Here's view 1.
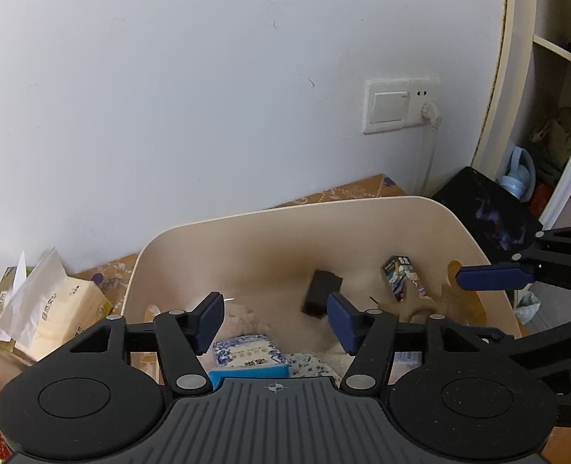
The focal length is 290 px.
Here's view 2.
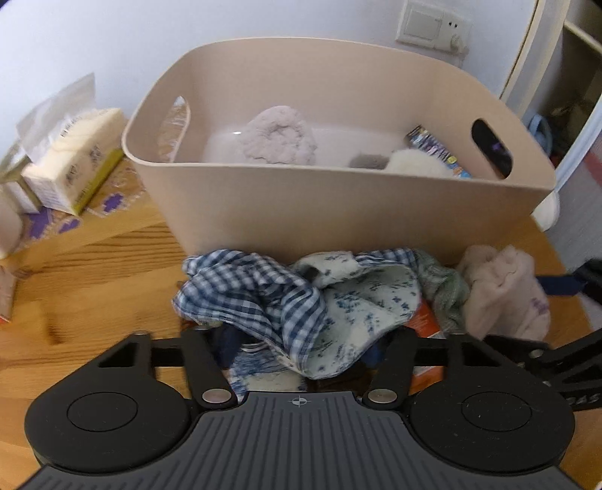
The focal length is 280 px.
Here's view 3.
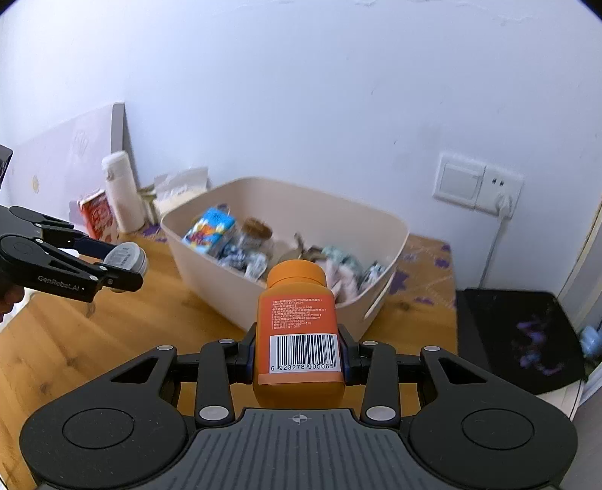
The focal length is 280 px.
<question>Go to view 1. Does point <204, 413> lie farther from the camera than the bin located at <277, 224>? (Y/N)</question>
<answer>N</answer>
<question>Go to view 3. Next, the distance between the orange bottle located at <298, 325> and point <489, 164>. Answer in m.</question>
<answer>Approx. 0.514 m</answer>
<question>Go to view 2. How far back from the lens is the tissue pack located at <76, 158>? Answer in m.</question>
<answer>Approx. 0.204 m</answer>
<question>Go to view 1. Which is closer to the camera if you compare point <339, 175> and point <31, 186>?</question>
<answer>Point <31, 186></answer>
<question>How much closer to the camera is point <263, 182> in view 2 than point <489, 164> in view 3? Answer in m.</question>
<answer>0.311 m</answer>
